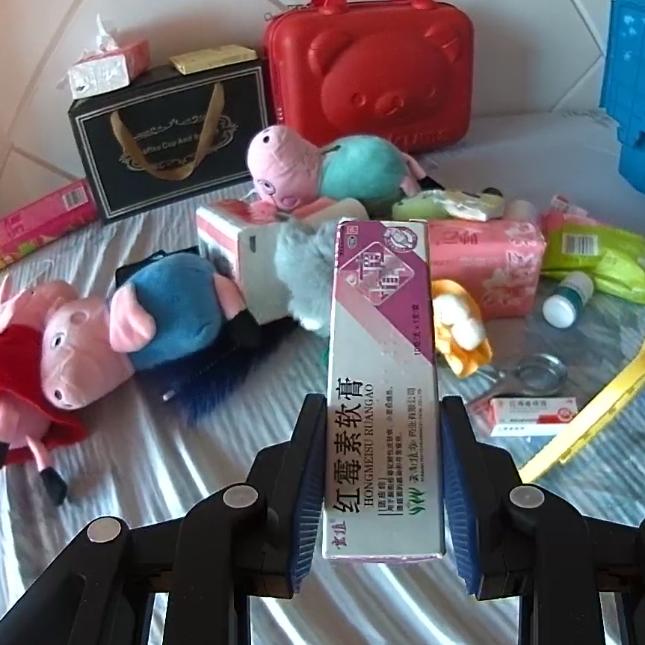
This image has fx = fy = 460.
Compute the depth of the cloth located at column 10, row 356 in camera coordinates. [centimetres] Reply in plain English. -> The depth of the cloth located at column 10, row 356 is 28.3 cm.
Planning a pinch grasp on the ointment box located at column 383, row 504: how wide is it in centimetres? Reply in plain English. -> The ointment box located at column 383, row 504 is roughly 2.8 cm across.
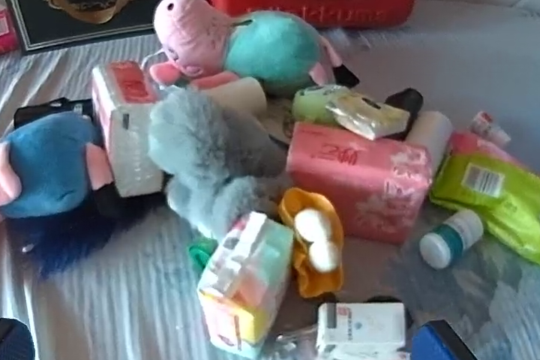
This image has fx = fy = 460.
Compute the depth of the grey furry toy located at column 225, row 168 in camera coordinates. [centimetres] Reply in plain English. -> The depth of the grey furry toy located at column 225, row 168 is 34.4 cm.
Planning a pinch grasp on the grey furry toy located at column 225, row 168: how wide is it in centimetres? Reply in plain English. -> The grey furry toy located at column 225, row 168 is roughly 10.6 cm across.
